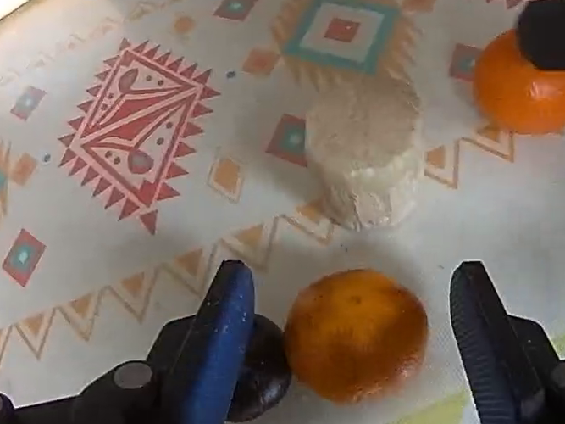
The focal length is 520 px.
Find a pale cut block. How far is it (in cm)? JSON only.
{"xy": [362, 142], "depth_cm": 13.7}
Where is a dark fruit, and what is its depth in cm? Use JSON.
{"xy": [263, 383], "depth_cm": 11.6}
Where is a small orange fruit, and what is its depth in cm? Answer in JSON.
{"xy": [357, 334], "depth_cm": 10.7}
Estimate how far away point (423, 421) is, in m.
0.12
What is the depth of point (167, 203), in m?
0.17
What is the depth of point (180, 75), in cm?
21.2
